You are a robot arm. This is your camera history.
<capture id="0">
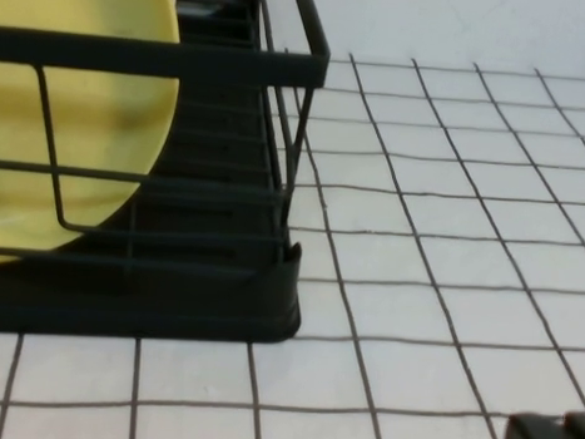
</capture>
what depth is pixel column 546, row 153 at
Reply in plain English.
From the lens, pixel column 546, row 153 is about 51.5 cm away.
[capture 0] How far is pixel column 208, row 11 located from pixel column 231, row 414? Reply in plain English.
The distance separating pixel column 208, row 11 and pixel column 231, row 414 is roughly 32.1 cm.
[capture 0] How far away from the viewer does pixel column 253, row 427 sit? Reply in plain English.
The camera is separated from pixel column 253, row 427 by 30.6 cm.
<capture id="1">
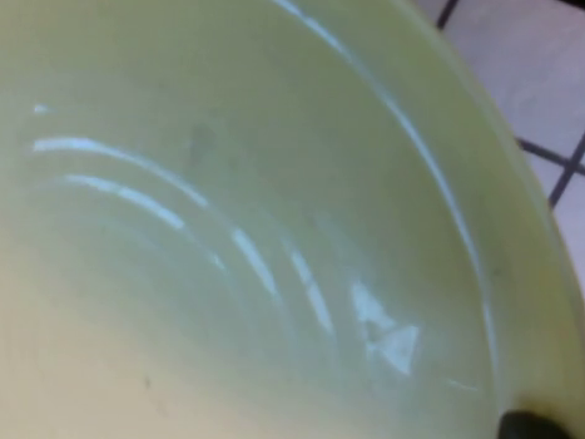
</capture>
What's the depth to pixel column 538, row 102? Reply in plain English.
Relative to the camera, pixel column 538, row 102 sits at a depth of 23.2 cm.
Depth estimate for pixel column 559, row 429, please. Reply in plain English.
The image puts pixel column 559, row 429 at a depth of 10.7 cm.
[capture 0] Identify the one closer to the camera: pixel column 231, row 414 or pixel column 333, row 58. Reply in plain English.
Depth-wise, of pixel column 231, row 414 and pixel column 333, row 58, the nearer is pixel column 231, row 414.
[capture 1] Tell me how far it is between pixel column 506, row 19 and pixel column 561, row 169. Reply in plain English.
The direct distance between pixel column 506, row 19 and pixel column 561, row 169 works out to 4.8 cm.
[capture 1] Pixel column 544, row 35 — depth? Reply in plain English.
Looking through the camera, pixel column 544, row 35 is about 23.3 cm away.
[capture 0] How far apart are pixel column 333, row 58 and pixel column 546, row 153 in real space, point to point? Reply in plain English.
The estimated distance from pixel column 546, row 153 to pixel column 333, row 58 is 16.9 cm.
